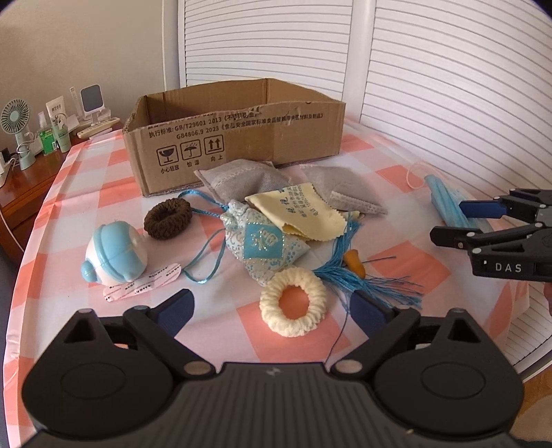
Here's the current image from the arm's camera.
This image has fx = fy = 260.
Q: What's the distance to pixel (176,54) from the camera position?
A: 82.1 centimetres
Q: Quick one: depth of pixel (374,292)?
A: 17.2 centimetres
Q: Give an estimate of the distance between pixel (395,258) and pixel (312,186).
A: 11.5 centimetres
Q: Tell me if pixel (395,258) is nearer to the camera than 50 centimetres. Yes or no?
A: Yes
